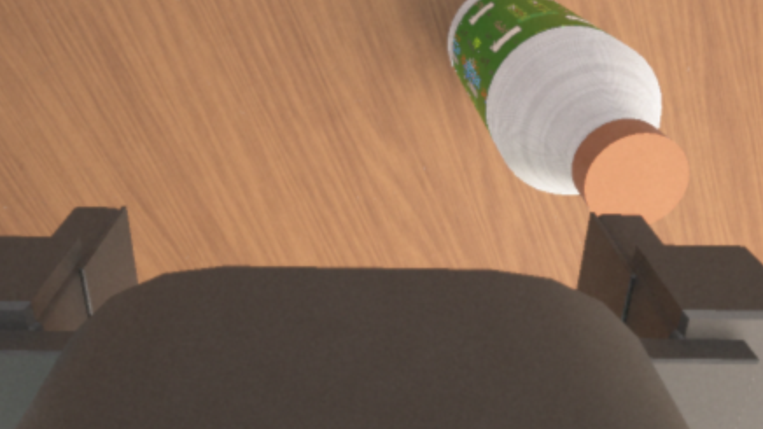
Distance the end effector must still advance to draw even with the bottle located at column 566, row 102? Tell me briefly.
78 millimetres more.
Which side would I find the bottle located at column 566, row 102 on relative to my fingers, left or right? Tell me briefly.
Right, that's it.
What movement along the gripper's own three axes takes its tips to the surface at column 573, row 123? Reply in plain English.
About 67 millimetres to the right, 5 millimetres up and 70 millimetres forward.
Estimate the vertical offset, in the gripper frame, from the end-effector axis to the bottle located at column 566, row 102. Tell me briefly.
9 millimetres up in the tool frame.
